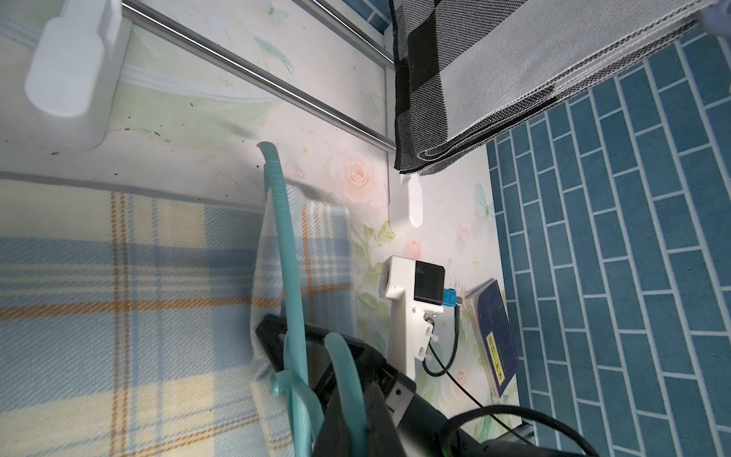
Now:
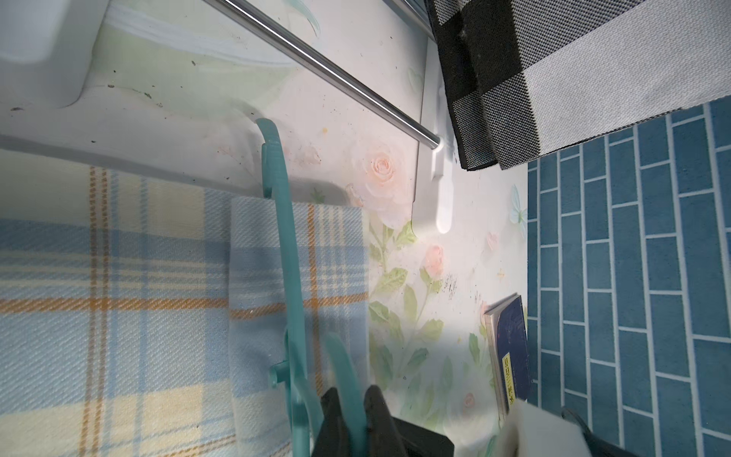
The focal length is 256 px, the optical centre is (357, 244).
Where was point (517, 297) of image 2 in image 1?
[494, 281]
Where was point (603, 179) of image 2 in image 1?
[552, 170]
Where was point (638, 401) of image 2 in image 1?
[608, 358]
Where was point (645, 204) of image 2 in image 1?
[589, 186]
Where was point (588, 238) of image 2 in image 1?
[548, 221]
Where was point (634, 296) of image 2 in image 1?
[592, 267]
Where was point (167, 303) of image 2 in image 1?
[182, 302]
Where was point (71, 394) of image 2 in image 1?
[102, 383]
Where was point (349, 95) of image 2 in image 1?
[322, 117]
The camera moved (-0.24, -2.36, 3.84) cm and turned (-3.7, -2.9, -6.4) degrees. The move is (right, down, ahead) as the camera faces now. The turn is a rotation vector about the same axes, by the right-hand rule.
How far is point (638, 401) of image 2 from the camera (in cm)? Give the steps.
Match in image 1: (608, 358)
Lens distortion: small, but non-square pixels can throw off triangulation
Estimated depth ≈ 43.5 cm
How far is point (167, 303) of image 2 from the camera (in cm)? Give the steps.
Match in image 1: (182, 302)
Lens distortion: small
With the camera's turn undone = (182, 302) rotated by (3.7, 2.9, 6.4) degrees = (198, 265)
Disparity in y = 265 − 303 = -38 px
Pixels from centre = 265 − 244 = 21 px
Depth = (focal length × move down − pixels from centre × move ahead) / disparity = (256 × (-2.36) − 21 × 3.84) / (-38) = (-604.16 − 80.64) / (-38) = -684.8 / (-38) = 18.0 cm
